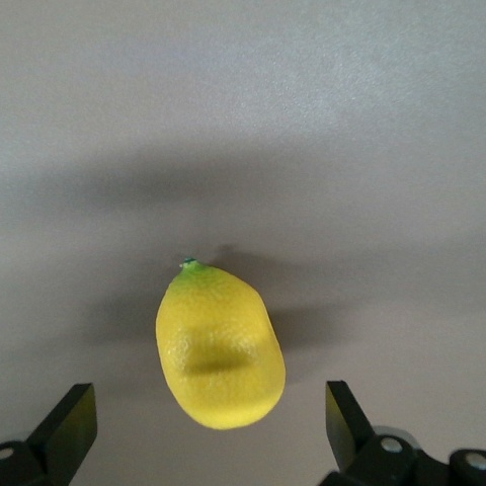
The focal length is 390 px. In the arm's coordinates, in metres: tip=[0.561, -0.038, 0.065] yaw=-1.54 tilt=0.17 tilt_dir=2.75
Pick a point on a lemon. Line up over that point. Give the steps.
Lemon: pixel (220, 349)
Spot straight below the gripper: (215, 364)
Gap right in the image ≈ 0.002 m
Gap up in the image ≈ 0.006 m
Image right, in the arm's axes = (cos(yaw), sin(yaw)) = (cos(-1.54), sin(-1.54)) = (0.031, -1.000)
Image up, in the arm's axes = (-sin(yaw), cos(yaw)) = (1.000, 0.031)
Move = gap right · image right + gap up · image up = 0.002 · (0.031, -1.000) + 0.006 · (1.000, 0.031) = (0.006, -0.002) m
New position = tip + move = (0.561, -0.038) + (0.006, -0.002) = (0.567, -0.040) m
Distance to move = √(0.006² + (-0.002)²) = 0.006 m
Lined up already (within 0.02 m)? 0.006 < 0.02, so yes
